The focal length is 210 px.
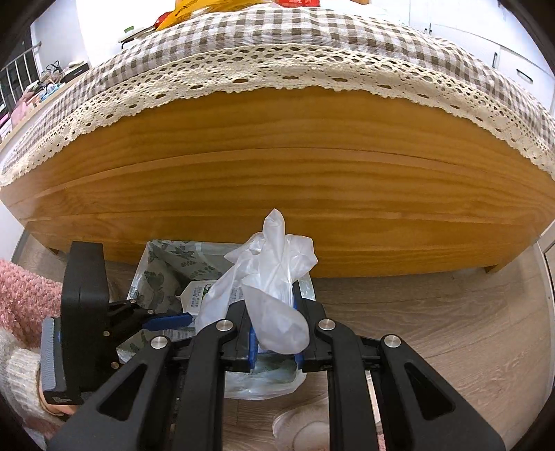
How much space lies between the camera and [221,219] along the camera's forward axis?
0.25m

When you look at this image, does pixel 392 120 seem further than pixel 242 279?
Yes

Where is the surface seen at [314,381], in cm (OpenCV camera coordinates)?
(7.2, 28.5, 32.6)

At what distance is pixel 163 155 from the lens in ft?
0.57

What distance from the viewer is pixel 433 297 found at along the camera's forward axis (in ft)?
1.30

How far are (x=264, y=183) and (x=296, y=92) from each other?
0.09 m

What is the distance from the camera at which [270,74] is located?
111 millimetres

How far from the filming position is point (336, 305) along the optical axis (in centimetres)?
41.8

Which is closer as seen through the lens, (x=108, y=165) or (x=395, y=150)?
(x=395, y=150)

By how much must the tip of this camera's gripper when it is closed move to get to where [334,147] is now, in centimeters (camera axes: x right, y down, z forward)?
(4.6, -10.3, 3.0)

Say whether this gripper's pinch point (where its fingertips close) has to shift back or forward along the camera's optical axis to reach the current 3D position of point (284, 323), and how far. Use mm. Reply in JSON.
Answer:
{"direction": "back", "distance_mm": 55}

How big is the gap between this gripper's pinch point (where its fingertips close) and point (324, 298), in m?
0.33

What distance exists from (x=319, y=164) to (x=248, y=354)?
155 mm

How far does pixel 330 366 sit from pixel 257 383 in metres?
0.19

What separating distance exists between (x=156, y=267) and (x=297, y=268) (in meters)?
0.29

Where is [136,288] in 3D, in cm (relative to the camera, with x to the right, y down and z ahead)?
(-21.3, 8.8, 26.6)

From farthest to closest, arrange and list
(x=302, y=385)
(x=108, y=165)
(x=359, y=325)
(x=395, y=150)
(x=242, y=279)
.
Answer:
(x=359, y=325) → (x=302, y=385) → (x=108, y=165) → (x=395, y=150) → (x=242, y=279)

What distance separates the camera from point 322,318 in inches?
3.20

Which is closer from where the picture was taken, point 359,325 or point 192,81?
point 192,81

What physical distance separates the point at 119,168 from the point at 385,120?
0.26 metres

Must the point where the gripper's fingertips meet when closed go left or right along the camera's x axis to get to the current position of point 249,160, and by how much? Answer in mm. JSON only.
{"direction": "left", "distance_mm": 24}

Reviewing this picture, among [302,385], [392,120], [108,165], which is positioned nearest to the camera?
[392,120]

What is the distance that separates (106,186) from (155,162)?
10.4 cm

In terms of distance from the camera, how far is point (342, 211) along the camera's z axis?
0.22 m

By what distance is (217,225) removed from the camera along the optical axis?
262 millimetres

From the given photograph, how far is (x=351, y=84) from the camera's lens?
110 millimetres

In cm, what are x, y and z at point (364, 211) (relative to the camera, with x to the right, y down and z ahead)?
(9.6, -2.1, 22.0)
